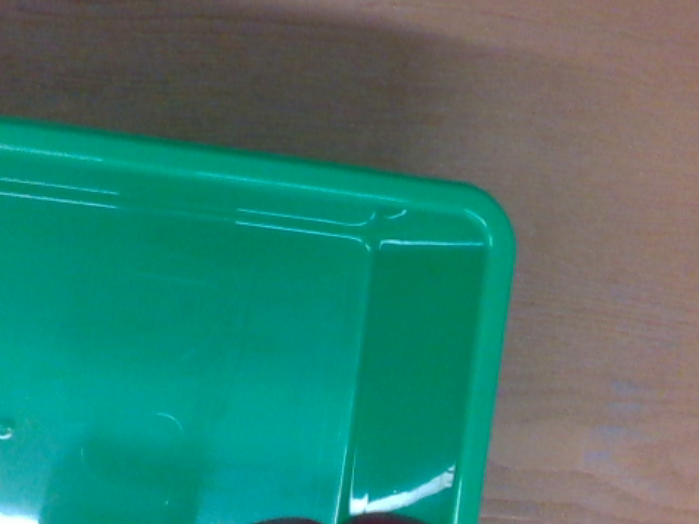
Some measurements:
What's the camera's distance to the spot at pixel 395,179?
Depth: 13.0 inches.
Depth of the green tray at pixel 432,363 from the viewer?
That's 14.9 inches.
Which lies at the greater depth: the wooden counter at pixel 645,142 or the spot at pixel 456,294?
Looks like the wooden counter at pixel 645,142.
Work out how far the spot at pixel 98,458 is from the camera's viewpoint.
17.6 inches, roughly.
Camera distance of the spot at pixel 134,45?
Approximately 16.9 inches.
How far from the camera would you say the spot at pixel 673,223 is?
Estimated at 19.1 inches.
